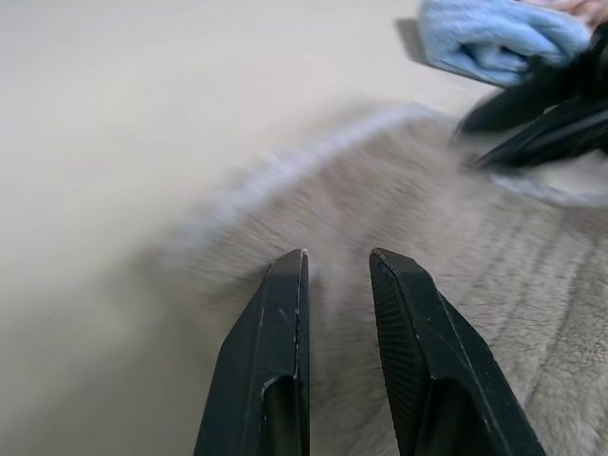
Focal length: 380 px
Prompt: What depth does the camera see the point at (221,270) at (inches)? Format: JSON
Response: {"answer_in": 4.0}

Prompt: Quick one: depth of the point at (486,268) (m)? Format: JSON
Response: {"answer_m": 0.121}

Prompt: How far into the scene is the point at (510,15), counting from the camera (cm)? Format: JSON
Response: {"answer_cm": 31.3}

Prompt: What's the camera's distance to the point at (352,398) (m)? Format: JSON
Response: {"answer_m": 0.083}

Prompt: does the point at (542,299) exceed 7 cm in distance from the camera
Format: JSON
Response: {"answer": true}

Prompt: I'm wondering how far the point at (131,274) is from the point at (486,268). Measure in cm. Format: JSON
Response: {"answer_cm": 11.2}

